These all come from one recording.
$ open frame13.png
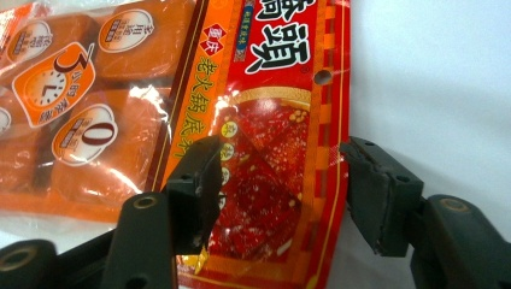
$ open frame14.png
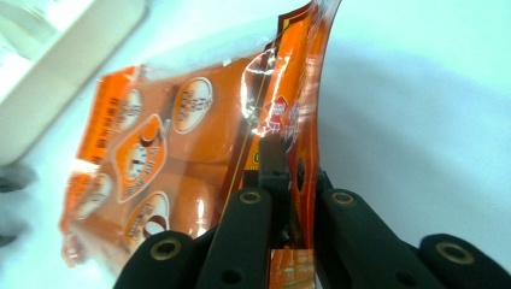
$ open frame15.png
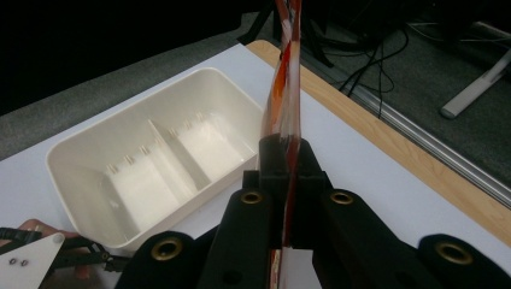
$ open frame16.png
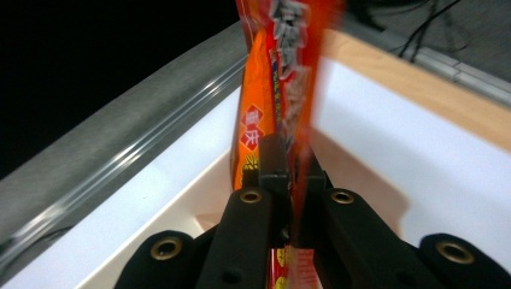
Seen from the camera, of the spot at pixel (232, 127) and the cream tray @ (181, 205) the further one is the spot at pixel (232, 127).
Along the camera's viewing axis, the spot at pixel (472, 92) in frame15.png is 1250 mm out.
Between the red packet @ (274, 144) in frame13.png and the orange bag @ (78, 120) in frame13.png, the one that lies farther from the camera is the orange bag.
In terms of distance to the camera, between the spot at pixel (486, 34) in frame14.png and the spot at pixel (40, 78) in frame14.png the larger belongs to the spot at pixel (40, 78) in frame14.png.
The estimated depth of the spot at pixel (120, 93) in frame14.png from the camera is 201 mm.
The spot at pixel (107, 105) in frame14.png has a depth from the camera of 196 mm.
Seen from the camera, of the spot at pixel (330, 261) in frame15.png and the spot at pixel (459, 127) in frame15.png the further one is the spot at pixel (459, 127) in frame15.png.
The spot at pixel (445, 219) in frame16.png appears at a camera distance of 239 mm.
